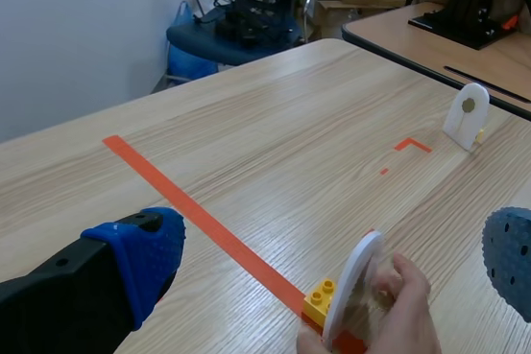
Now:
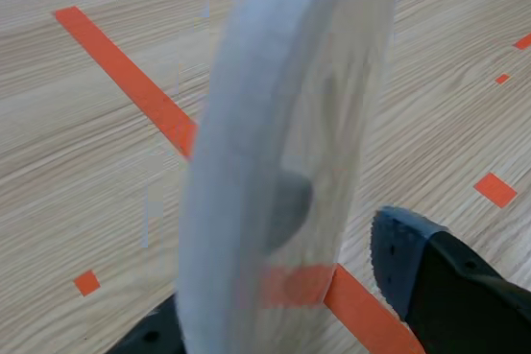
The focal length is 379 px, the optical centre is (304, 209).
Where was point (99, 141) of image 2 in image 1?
hidden
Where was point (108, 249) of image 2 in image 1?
hidden
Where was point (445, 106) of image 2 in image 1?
[349, 190]
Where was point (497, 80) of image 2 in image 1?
[381, 172]
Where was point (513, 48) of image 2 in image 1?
[393, 150]
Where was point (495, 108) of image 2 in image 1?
[379, 190]
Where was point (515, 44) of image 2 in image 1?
[395, 147]
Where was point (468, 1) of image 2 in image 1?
[368, 118]
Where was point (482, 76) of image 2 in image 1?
[372, 170]
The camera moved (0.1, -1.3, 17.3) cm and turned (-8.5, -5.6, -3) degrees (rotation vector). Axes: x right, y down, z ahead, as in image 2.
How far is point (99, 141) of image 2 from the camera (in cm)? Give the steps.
Same point in image 1: hidden, so can't triangulate
Depth ≈ 21.5 cm
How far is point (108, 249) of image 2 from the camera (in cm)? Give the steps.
Same point in image 1: hidden, so can't triangulate
Depth ≈ 17.5 cm
